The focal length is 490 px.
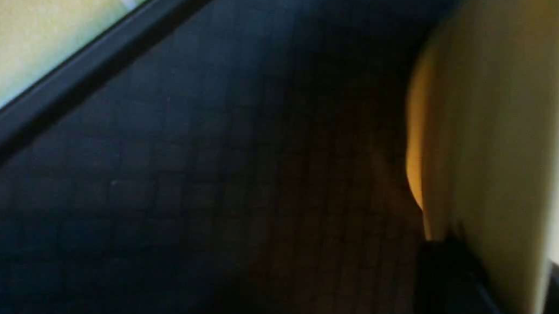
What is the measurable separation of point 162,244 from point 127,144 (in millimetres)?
31

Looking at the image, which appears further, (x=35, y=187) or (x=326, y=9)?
(x=326, y=9)

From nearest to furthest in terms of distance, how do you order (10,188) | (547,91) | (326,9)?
(547,91), (10,188), (326,9)

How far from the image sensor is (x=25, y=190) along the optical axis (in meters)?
0.12

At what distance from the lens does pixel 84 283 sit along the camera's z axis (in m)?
0.13

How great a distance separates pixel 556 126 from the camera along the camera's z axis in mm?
88

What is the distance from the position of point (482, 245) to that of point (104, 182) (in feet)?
0.30

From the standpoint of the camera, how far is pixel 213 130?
147mm

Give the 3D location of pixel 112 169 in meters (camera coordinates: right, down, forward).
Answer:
(-0.044, 0.003, 0.131)

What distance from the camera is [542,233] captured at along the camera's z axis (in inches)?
3.42

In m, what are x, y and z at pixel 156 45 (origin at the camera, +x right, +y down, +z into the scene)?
(-0.034, -0.031, 0.135)

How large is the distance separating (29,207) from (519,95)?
0.11 metres

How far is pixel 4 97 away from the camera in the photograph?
11.5 cm

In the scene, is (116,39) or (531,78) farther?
(116,39)

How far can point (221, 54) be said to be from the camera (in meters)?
0.15

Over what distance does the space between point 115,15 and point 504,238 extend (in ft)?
0.35

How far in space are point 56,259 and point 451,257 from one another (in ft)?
0.31

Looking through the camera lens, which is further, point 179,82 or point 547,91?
point 179,82

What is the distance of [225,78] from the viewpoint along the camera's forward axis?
0.485 feet

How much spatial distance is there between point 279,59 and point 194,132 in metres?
0.04

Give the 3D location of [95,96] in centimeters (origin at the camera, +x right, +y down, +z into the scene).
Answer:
(-4.7, -1.6, 12.7)

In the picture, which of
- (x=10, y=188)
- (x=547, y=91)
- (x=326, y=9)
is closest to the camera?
(x=547, y=91)

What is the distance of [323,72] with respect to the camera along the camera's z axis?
0.549 ft
